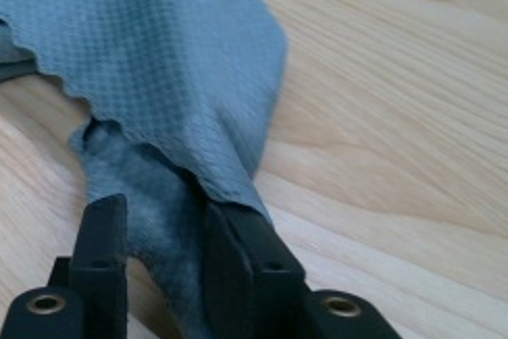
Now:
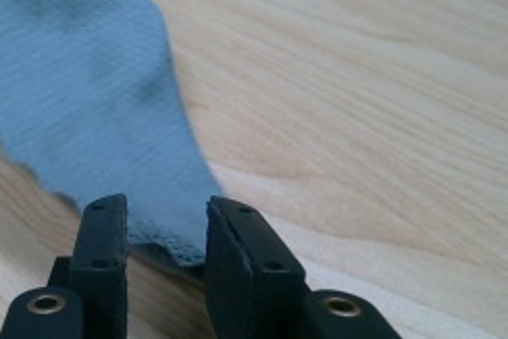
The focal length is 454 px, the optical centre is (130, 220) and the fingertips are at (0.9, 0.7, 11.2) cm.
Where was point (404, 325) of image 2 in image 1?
[444, 307]
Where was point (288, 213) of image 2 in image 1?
[319, 184]
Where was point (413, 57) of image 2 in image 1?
[453, 18]
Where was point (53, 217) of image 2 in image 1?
[65, 185]
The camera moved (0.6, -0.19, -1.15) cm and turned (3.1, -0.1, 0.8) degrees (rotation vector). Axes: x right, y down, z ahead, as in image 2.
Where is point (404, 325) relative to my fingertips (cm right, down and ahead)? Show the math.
In image 1: (444, 307)
Lens distortion: small
With the camera's turn undone = (444, 307) rotated by (-3.1, 0.1, -0.8) degrees = (450, 328)
Parallax in x = 450 − 404 = 46 px
Pixels from centre = 450 − 130 = 320 px
Depth = (focal length × move right − pixels from centre × move ahead) ÷ parallax = (454 × 0.6 − 320 × (-1.15)) ÷ 46 = (272.4 − (-368)) ÷ 46 = 640.4 ÷ 46 = 13.9 cm
Right of the camera = (x − centre x) × depth ÷ focal length = (404 − 130) × 13.9 ÷ 454 = 8.4 cm
Down from the camera = (y − centre y) × depth ÷ focal length = (325 − 220) × 13.9 ÷ 454 = 3.2 cm
From the fingertips = (right, down, depth) − fingertips = (8.4, 3.2, 13.9) − (0.9, 0.7, 11.2) = (7.5, 2.5, 2.7) cm
If I closed now, would that point be between the fingertips? no
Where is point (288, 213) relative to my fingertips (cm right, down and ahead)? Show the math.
In image 1: (319, 184)
Lens distortion: small
With the camera's turn undone = (319, 184) rotated by (-3.1, 0.1, -0.8) degrees = (319, 206)
Parallax in x = 319 − 288 = 31 px
Pixels from centre = 319 − 130 = 189 px
Depth = (focal length × move right − pixels from centre × move ahead) ÷ parallax = (454 × 0.6 − 189 × (-1.15)) ÷ 31 = (272.4 − (-217.35)) ÷ 31 = 489.75 ÷ 31 = 15.8 cm
Right of the camera = (x − centre x) × depth ÷ focal length = (288 − 130) × 15.8 ÷ 454 = 5.5 cm
Down from the camera = (y − centre y) × depth ÷ focal length = (213 − 220) × 15.8 ÷ 454 = -0.2 cm
From the fingertips = (right, down, depth) − fingertips = (5.5, -0.2, 15.8) − (0.9, 0.7, 11.2) = (4.6, -0.9, 4.6) cm
If I closed now, would that point be between the fingertips? no
